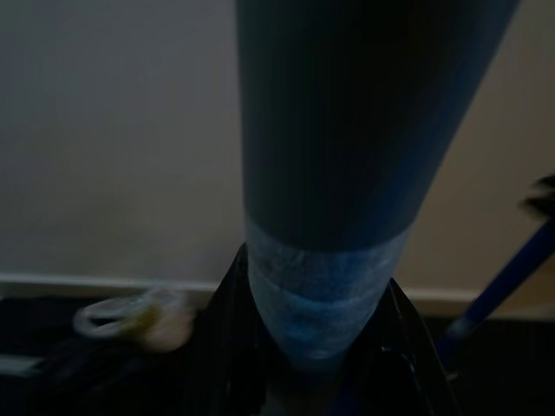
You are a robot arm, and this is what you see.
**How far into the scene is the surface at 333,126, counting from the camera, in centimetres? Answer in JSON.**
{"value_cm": 4.7}

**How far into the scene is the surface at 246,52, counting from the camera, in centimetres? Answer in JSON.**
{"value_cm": 4.9}

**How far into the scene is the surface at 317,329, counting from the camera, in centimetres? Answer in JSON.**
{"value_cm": 6.1}

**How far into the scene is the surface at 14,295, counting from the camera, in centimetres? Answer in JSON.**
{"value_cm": 75.2}

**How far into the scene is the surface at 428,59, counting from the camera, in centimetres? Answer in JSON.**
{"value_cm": 4.3}

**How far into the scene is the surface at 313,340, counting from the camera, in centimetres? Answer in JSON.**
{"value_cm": 6.2}

